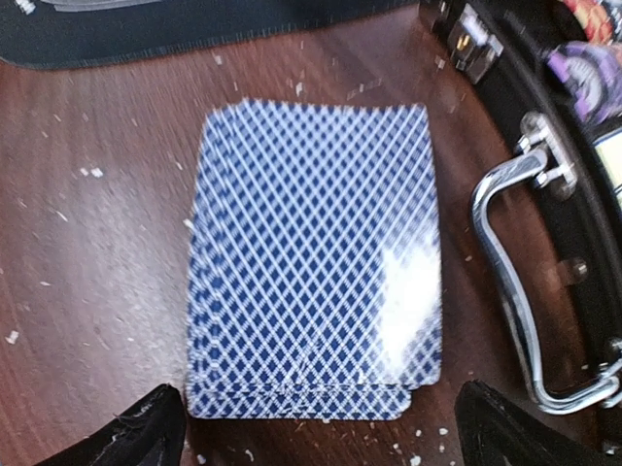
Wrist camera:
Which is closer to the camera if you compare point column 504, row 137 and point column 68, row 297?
Point column 68, row 297 is the nearer one.
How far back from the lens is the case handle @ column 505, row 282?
Close to 10.5 centimeters.
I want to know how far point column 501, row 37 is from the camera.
I'd estimate 10.2 centimeters.
